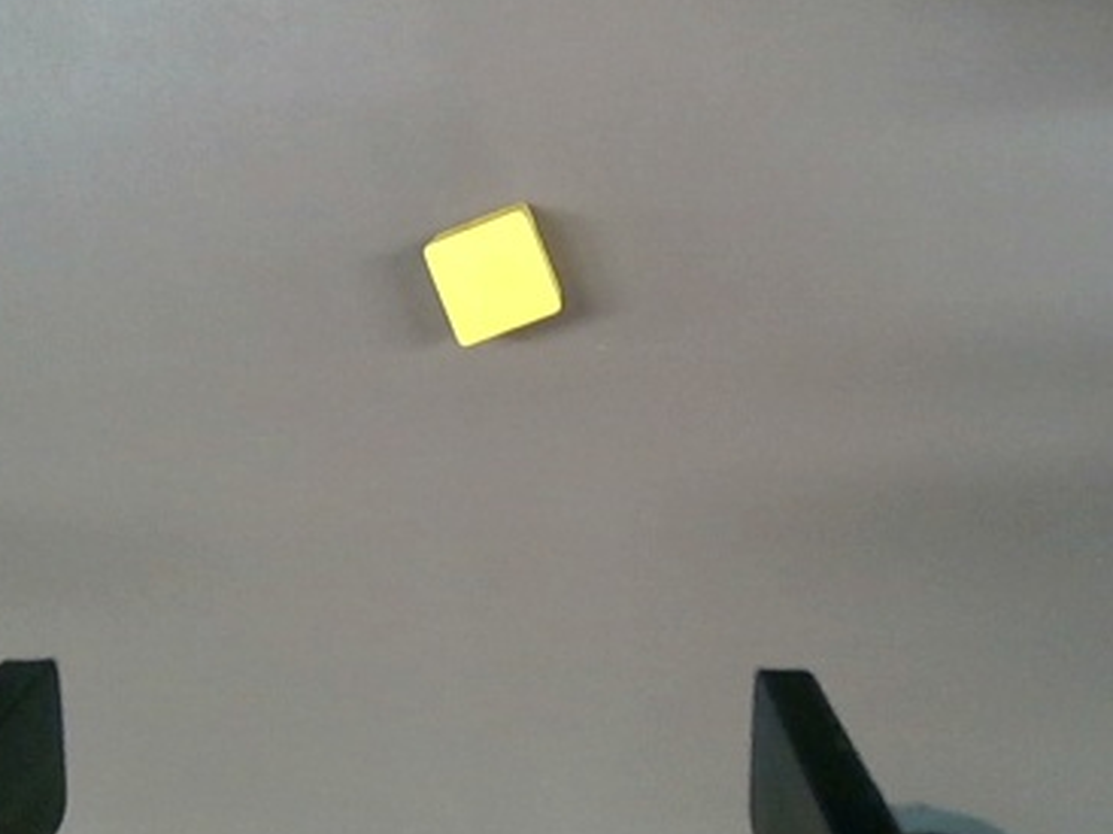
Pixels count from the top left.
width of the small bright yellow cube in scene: 5.1 centimetres
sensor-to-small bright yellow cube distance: 52.9 centimetres
